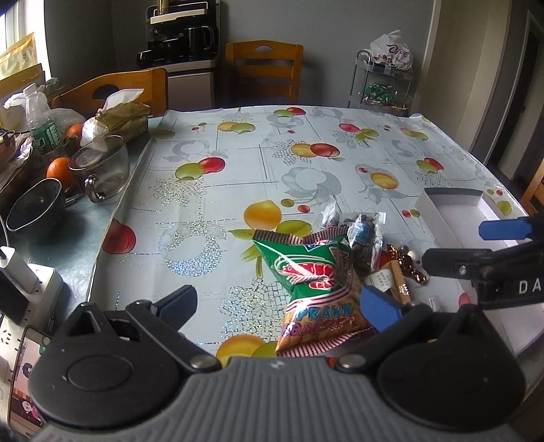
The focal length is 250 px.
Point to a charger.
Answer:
(23, 282)

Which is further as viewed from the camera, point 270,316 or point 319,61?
point 319,61

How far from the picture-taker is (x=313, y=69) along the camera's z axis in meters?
1.315

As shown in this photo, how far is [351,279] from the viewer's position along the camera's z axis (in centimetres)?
22.5

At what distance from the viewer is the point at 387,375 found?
50mm

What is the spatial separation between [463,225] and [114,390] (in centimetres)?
49.3

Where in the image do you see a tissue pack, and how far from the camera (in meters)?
(119, 113), 0.421 meters

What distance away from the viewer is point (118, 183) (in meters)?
0.355

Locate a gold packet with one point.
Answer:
(391,283)

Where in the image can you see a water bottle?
[43, 130]

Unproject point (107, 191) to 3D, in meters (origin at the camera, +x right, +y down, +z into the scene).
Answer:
(-0.273, -0.056, 0.339)

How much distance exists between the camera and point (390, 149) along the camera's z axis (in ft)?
1.745

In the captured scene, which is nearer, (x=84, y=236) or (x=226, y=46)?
(x=84, y=236)

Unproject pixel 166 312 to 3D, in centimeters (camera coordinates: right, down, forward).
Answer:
(-5.0, 3.9, 10.2)

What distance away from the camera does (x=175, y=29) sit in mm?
935

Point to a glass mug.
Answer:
(102, 167)

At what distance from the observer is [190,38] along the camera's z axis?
963 mm

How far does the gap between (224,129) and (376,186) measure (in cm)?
35.7

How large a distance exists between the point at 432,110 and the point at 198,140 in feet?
6.999

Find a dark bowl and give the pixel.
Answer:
(34, 209)

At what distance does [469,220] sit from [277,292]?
0.386m

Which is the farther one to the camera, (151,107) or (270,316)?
(151,107)

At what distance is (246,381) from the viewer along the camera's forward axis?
51mm
